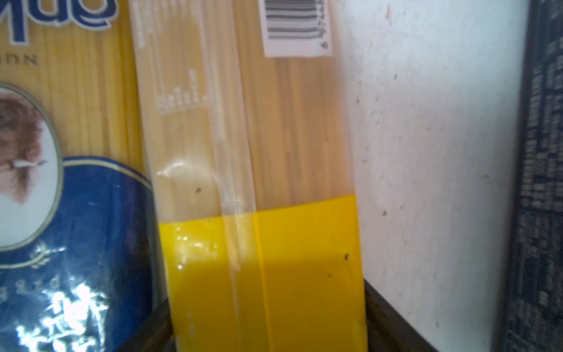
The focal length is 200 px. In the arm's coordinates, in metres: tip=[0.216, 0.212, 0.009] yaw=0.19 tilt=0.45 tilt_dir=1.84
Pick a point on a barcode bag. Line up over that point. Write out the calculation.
Barcode bag: at (77, 231)
Where the gripper would land: (268, 287)
Offset right in the image: about -0.073 m
Offset up in the image: about 0.031 m
Image right, in the arm's axes = (cos(yaw), sin(yaw)) = (cos(0.19), sin(0.19)) = (0.982, 0.189)
Image up, in the arm's axes = (-sin(yaw), cos(yaw)) = (-0.189, 0.982)
Move = offset right * image right + offset up * image up = -0.073 * (0.982, 0.189) + 0.031 * (-0.189, 0.982) = (-0.078, 0.017) m
Target = tip + move = (0.216, 0.212) + (-0.078, 0.017) = (0.138, 0.229) m
Distance to move = sqrt((-0.078)^2 + 0.017^2) = 0.080 m
Lined up before the move (within 0.02 m)? 0.080 >= 0.02, so no
